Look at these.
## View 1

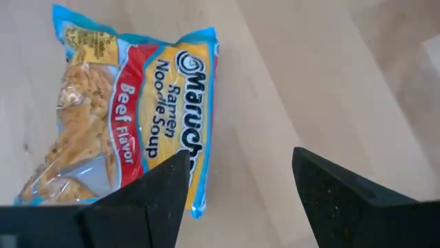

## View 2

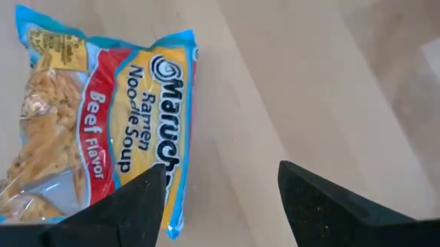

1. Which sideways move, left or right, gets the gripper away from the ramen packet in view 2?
right
